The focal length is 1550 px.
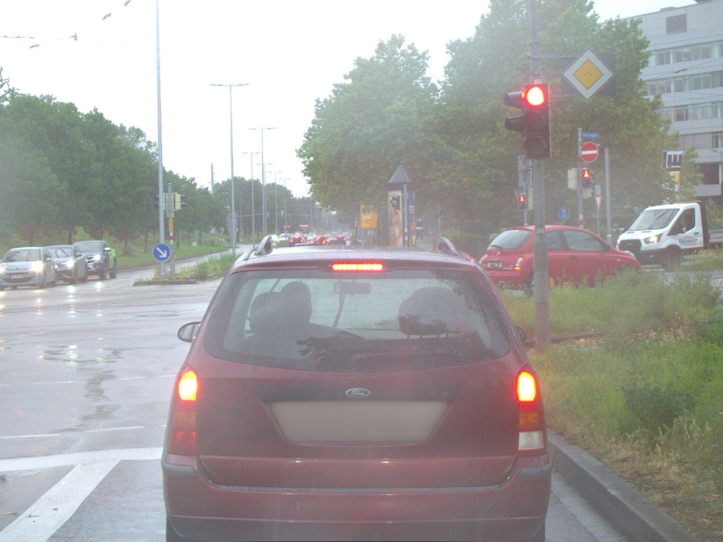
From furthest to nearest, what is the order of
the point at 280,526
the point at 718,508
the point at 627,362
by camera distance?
1. the point at 627,362
2. the point at 718,508
3. the point at 280,526

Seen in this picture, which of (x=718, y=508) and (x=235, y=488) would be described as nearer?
(x=235, y=488)

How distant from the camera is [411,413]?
20.1 feet

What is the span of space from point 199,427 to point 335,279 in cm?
80

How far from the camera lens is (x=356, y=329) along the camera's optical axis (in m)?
6.09

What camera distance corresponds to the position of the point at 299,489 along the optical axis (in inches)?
239

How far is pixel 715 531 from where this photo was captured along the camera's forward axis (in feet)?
24.5

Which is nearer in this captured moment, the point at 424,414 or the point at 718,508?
the point at 424,414

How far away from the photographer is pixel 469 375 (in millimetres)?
6097

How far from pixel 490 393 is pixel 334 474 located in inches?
27.1

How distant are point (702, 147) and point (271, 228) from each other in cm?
221

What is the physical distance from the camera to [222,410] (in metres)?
6.14

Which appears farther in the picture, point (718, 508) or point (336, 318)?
point (718, 508)

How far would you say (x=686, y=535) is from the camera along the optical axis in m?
7.07

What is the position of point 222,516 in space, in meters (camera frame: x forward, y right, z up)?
(6.05, -0.54, -0.95)

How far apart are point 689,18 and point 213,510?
3142 millimetres

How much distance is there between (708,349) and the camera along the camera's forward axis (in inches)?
569

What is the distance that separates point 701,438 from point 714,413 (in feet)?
4.36

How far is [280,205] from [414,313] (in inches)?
27.0

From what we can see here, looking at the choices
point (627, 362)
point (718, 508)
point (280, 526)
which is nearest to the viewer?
point (280, 526)

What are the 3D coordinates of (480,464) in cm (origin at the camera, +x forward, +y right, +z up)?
(610, 47, -76)

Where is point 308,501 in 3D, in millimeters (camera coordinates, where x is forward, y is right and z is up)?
(6069, -206, -897)

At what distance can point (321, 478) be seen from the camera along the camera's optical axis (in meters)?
6.09
